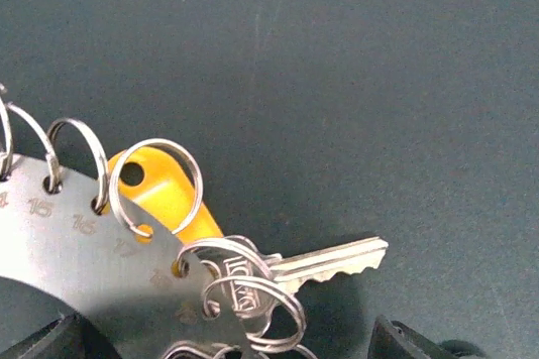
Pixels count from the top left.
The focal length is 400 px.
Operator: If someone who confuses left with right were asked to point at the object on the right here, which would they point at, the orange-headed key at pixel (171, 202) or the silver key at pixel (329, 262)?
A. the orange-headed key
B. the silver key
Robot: A.
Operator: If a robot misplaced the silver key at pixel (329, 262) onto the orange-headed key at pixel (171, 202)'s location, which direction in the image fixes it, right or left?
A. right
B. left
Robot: A.
